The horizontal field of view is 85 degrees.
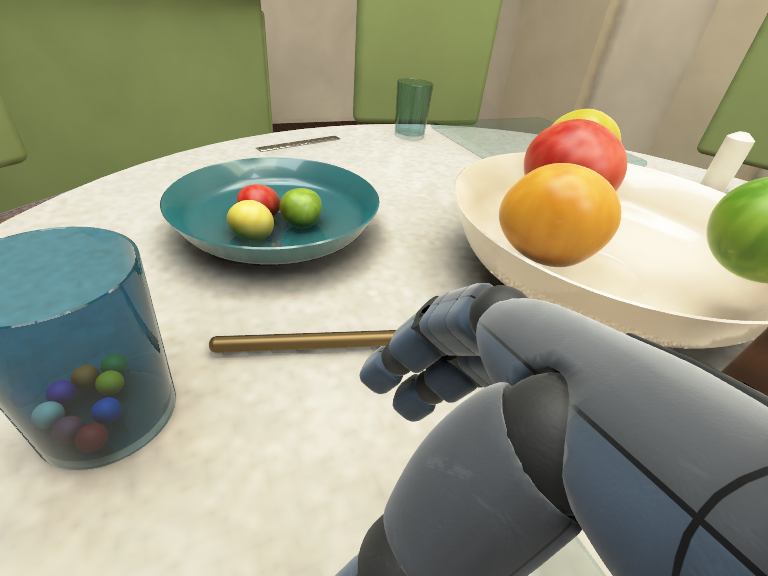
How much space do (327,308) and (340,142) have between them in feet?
1.758

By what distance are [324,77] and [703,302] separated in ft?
10.235

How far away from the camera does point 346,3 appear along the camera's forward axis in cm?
283.0

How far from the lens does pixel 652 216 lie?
1.931ft

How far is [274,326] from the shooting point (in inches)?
15.75

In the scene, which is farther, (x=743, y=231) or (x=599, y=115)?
(x=599, y=115)

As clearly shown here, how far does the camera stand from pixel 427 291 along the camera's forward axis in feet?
1.529

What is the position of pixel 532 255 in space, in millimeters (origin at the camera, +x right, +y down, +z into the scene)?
(129, -28, 360)

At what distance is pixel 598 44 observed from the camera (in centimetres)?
206.8

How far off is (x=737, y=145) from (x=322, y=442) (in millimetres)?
880

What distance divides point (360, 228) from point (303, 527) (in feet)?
0.992

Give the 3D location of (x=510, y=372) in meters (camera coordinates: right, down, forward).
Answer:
(0.026, 0.017, 0.085)

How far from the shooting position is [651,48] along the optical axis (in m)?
1.906

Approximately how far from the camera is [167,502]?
0.263m

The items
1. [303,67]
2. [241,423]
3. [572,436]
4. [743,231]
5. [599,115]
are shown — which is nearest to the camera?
[572,436]

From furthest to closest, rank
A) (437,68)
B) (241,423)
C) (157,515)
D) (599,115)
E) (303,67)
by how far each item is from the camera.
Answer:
1. (303,67)
2. (437,68)
3. (599,115)
4. (241,423)
5. (157,515)

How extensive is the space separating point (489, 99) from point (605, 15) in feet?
3.291

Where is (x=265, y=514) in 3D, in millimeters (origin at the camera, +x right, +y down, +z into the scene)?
(-75, 143, 262)

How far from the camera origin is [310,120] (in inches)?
125.13

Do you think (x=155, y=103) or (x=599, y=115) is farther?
(x=155, y=103)

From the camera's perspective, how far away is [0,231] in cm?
49.2

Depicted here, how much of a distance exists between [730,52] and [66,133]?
2.413m

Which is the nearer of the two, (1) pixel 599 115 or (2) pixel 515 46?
(1) pixel 599 115
